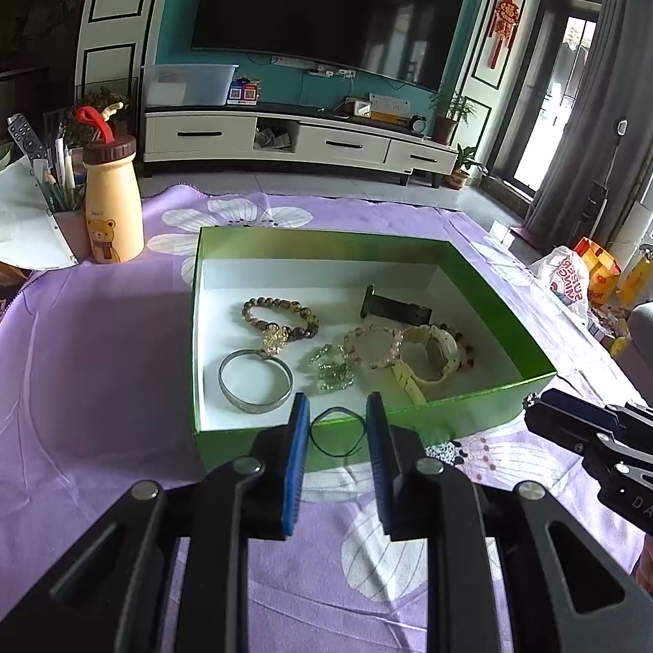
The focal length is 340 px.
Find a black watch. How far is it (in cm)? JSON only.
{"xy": [394, 309], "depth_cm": 31.0}
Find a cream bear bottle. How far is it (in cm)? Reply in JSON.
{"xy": [111, 205], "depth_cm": 28.6}
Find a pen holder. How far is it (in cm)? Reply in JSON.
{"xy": [62, 199], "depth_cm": 28.6}
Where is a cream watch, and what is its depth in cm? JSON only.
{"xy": [433, 353], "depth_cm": 30.5}
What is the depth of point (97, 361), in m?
0.231
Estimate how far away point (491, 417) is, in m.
0.249
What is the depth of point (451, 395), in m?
0.292
